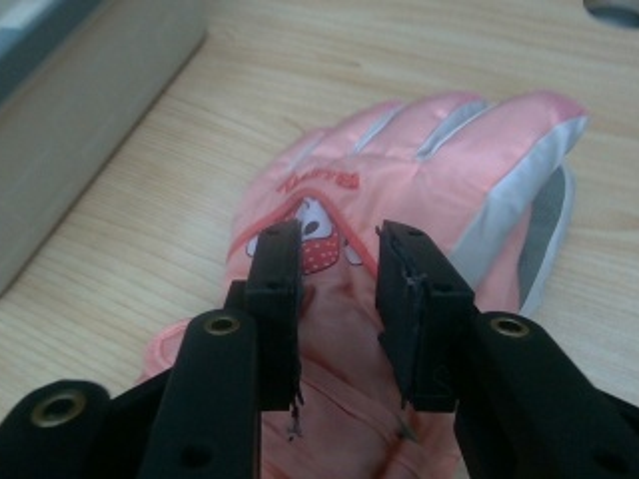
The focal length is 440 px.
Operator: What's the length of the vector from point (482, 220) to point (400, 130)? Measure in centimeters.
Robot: 4.7 cm
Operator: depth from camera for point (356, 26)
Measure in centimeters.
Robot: 29.5 cm
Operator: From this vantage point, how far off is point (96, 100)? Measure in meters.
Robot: 0.222 m
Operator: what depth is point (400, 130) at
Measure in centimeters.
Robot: 14.6 cm
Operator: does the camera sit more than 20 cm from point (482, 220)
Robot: no
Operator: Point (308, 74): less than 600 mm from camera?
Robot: yes
